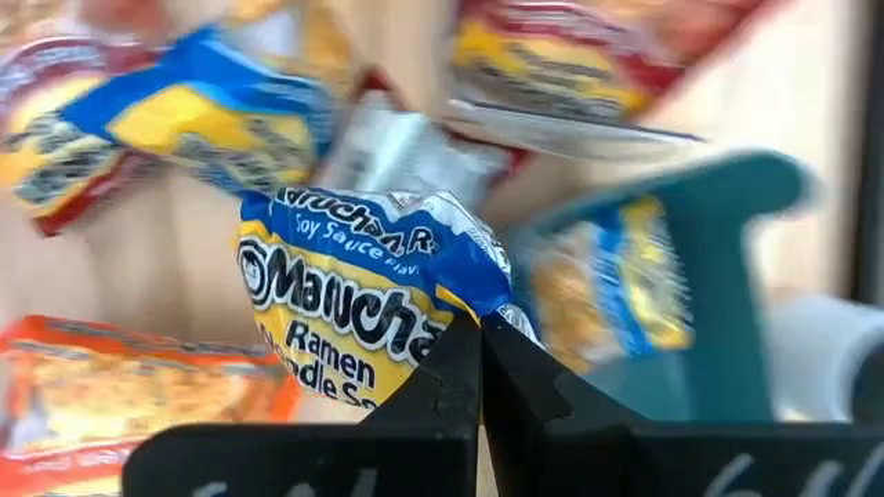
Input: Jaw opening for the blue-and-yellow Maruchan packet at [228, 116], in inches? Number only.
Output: 2.0
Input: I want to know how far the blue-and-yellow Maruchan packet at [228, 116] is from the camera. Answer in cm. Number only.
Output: 17.3
